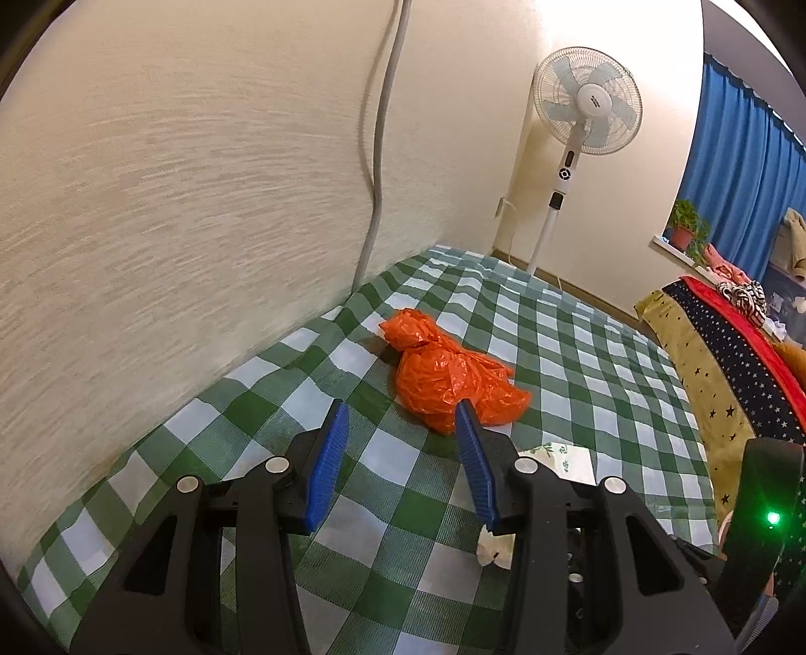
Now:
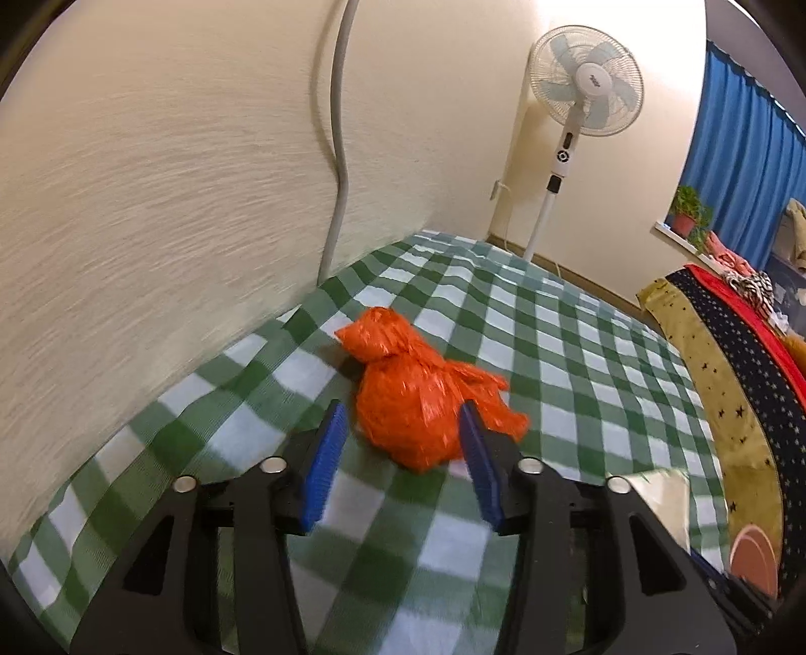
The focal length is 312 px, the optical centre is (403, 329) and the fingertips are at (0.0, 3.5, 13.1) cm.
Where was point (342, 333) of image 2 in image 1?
[384, 325]
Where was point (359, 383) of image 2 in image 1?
[397, 366]
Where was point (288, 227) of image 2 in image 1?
[335, 240]
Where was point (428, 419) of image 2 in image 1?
[456, 389]
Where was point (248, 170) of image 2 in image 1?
[310, 192]
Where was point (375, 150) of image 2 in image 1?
[404, 176]
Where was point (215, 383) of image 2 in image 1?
[278, 364]
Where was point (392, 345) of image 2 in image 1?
[425, 334]
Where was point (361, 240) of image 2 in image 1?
[387, 254]
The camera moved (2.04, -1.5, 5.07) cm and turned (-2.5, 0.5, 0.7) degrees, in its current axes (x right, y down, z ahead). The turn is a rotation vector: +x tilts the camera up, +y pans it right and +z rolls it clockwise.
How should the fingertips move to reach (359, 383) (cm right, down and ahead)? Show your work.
Same point in image 1: (397, 366)
Lens distortion: small
With the camera's turn undone = (397, 366) rotated by (2.5, -0.5, -0.7) degrees = (395, 352)
Disparity in x = 395 - 359 = 36 px
Pixels from centre = 395 - 403 = -8 px
Depth = (focal length * move right - pixels from centre * move ahead) / disparity = (312 * 2.04 - (-8) * 5.07) / 36 = (636.48 - (-40.56)) / 36 = 677.04 / 36 = 18.8 cm
Right of the camera = (x - centre x) * depth / focal length = (359 - 403) * 18.8 / 312 = -2.7 cm
Down from the camera = (y - centre y) * depth / focal length = (383 - 329) * 18.8 / 312 = 3.3 cm
Offset = (right, down, depth) - fingertips = (-2.7, 3.3, 18.8) - (0.0, 3.5, 13.1) = (-2.7, -0.2, 5.7) cm
Between the fingers? no
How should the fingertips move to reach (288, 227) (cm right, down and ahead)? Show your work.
Same point in image 1: (335, 240)
Lens distortion: too large to triangulate
Estimated depth: about 20.6 cm
Right of the camera: about -8.3 cm
Down from the camera: about -7.4 cm
Offset = (right, down, depth) - fingertips = (-8.3, -7.4, 20.6) - (0.0, 3.5, 13.1) = (-8.3, -10.9, 7.5) cm
Between the fingers? no
